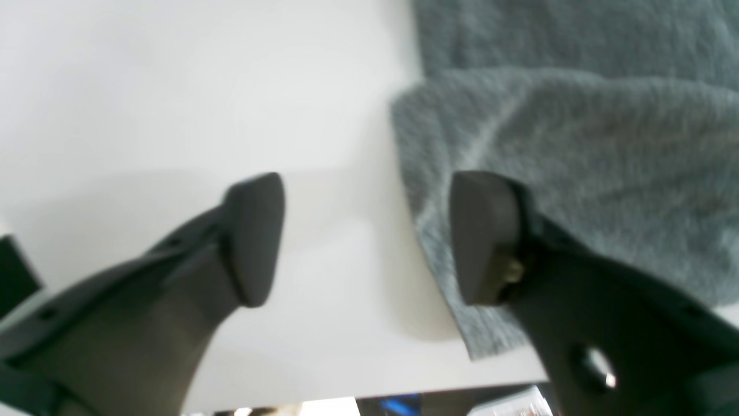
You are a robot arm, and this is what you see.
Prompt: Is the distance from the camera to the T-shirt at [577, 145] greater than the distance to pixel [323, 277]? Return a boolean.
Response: false

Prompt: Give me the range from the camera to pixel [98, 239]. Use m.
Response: approx. 0.189 meters

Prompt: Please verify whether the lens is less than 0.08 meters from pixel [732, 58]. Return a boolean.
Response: false

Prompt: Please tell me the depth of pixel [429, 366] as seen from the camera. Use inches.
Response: approx. 8.4 inches

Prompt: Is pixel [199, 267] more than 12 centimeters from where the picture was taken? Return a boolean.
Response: false

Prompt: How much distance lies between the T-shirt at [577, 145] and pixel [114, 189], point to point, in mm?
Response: approx. 250 millimeters

